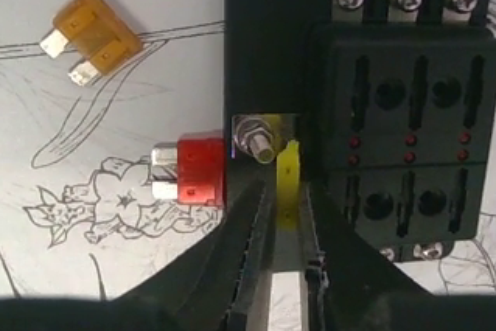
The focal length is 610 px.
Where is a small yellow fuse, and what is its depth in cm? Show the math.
Pixel: (87, 25)
Edges: (60, 10), (114, 69)
Size in pixels = sqrt((114 - 60)**2 + (69 - 10)**2) = 80 px
Real size ~ 1.8 cm
Depth = focal length * real size / size in pixels = 610 * 1.8 / 80 = 13.7 cm
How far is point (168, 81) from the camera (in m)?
0.16
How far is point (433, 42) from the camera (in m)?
0.15
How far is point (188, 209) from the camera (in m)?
0.17
